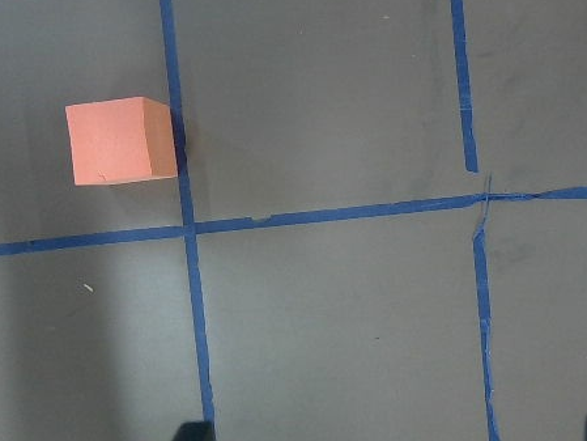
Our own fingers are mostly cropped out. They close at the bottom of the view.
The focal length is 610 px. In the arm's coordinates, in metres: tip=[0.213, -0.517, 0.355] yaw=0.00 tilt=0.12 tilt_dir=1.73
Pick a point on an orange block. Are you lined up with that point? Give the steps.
Orange block: at (122, 136)
Going straight down, the gripper lands at: (377, 288)
Offset right in the image ≈ -0.188 m
Offset up in the image ≈ 0.123 m
Image right, in the arm's axes = (cos(yaw), sin(yaw)) = (cos(0.00), sin(0.00)) = (1.000, 0.000)
Image up, in the arm's axes = (-sin(yaw), cos(yaw)) = (0.000, 1.000)
Move = offset right · image right + offset up · image up = -0.188 · (1.000, 0.000) + 0.123 · (0.000, 1.000) = (-0.188, 0.123) m
Target = tip + move = (0.213, -0.517) + (-0.188, 0.123) = (0.025, -0.394) m
Length of the move = √((-0.188)² + 0.123²) = 0.225 m
Lined up (within 0.02 m)? 0.225 ≥ 0.02, so no
